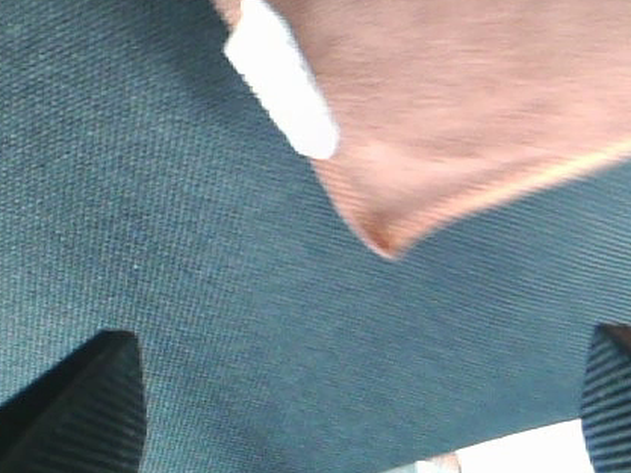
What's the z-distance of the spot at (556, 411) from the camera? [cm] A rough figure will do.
Roughly 26 cm.
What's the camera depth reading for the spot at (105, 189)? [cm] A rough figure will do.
It's 21 cm away.
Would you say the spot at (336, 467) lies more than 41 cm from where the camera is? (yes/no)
No
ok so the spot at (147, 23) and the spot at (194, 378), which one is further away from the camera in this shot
Farther: the spot at (194, 378)
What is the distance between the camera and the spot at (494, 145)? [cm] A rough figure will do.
Somewhere near 20 cm.
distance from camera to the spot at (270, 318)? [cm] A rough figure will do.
About 24 cm.
